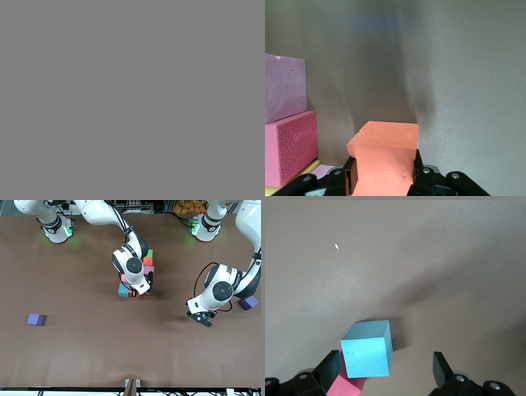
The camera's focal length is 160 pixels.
Operator: In which lateral direction, left or right, does the crimson block at <348, 385> sit relative to the gripper?
Robot: left
Operator: Going 3 centimeters along the direction the fingers point: short of the crimson block at <348, 385> still? Reply YES or NO.
Robot: YES
